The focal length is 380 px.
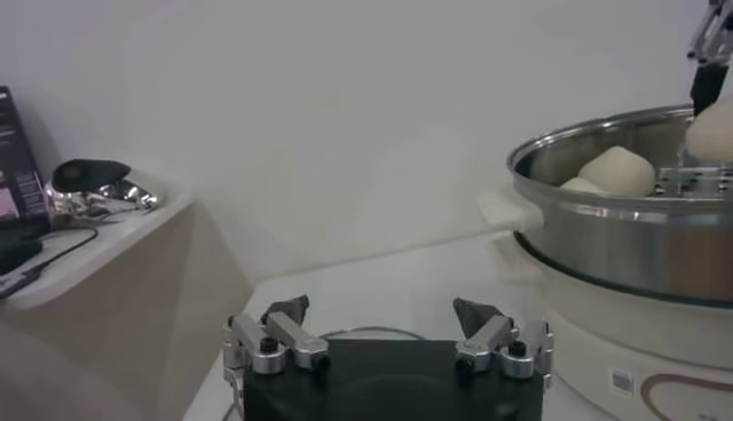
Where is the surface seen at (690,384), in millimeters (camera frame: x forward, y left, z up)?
(272, -234, -126)

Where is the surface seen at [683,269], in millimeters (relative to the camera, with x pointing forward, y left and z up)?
(240, -203, -37)

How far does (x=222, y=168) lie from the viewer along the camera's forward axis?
697 mm

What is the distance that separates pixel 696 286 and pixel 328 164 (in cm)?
54.4

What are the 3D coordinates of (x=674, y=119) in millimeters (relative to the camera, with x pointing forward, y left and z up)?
(417, -342, 104)

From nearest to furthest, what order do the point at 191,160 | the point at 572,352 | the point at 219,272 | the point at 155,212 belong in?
the point at 572,352 < the point at 155,212 < the point at 191,160 < the point at 219,272

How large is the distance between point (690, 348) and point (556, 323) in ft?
0.350

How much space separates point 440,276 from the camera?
61.7 cm

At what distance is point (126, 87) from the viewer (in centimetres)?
65.4

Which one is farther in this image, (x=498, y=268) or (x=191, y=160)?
(x=191, y=160)

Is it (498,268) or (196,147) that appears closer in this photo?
(498,268)

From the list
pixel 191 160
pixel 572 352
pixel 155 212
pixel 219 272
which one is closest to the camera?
pixel 572 352

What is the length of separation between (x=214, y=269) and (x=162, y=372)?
320mm

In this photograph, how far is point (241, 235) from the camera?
0.742 m

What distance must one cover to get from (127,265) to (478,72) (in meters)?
0.777

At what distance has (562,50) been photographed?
588 millimetres

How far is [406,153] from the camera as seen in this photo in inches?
26.40

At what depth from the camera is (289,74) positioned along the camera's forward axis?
633mm

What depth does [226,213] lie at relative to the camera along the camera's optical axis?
72.7cm

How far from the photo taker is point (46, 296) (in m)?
0.417

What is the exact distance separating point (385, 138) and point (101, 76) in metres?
0.507

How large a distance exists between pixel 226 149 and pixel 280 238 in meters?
0.195

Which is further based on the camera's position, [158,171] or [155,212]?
[158,171]
